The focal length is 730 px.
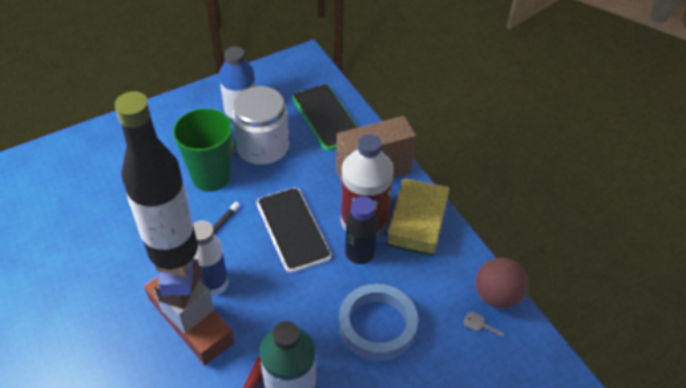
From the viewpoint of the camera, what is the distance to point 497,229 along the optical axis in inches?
82.55

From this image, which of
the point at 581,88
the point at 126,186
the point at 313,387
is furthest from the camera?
the point at 581,88

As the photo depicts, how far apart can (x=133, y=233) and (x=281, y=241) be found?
8.75 inches

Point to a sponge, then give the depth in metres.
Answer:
(418, 217), 1.048 metres

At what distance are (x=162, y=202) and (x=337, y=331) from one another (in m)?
0.341

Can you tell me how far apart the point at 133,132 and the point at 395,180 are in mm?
544

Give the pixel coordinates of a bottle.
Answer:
[154,188]

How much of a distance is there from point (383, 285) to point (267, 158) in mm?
289

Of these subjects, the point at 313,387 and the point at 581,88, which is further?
the point at 581,88

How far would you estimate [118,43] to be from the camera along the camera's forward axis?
260.2 cm

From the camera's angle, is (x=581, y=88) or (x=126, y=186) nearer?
(x=126, y=186)

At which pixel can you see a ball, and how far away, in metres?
[501,283], 0.948 metres

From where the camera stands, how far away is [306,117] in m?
1.210

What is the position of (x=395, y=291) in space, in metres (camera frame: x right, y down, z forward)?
(0.069, 0.130, 0.979)

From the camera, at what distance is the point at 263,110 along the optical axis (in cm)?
109.1

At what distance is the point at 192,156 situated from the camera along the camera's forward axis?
1038 millimetres

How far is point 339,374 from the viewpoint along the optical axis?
927mm

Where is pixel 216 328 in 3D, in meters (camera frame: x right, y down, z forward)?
(-0.163, 0.173, 0.923)

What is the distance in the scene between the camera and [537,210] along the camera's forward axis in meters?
2.142

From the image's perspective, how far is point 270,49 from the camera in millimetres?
2584
